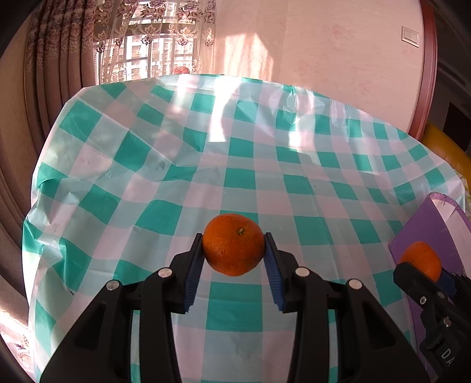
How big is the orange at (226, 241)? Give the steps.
True span ≈ 3.9 cm
Opposite edges: (204, 232), (262, 257)
Span in pixels = sqrt((262 - 204)^2 + (257 - 232)^2) = 63 px
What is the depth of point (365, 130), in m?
0.43
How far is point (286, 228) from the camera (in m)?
0.25
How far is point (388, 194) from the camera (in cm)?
35.3
